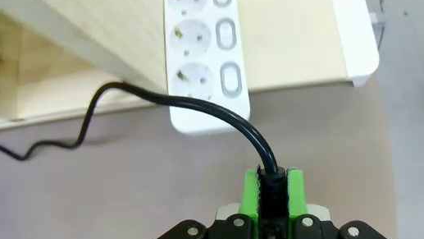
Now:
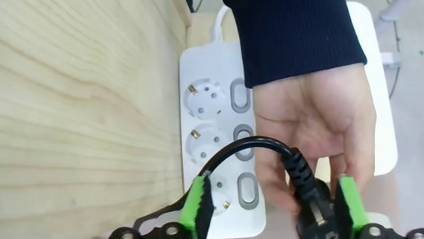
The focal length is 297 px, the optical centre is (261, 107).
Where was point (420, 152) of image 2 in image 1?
[407, 110]
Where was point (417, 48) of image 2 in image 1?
[400, 8]
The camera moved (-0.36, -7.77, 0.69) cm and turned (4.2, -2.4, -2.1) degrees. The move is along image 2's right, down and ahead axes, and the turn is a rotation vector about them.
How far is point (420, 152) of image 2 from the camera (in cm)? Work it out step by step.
Match in image 1: (407, 110)
Lens distortion: too large to triangulate
Depth ≈ 124.6 cm
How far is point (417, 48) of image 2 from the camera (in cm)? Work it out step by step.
Match in image 1: (400, 8)
Lens distortion: too large to triangulate
Depth ≈ 134.6 cm
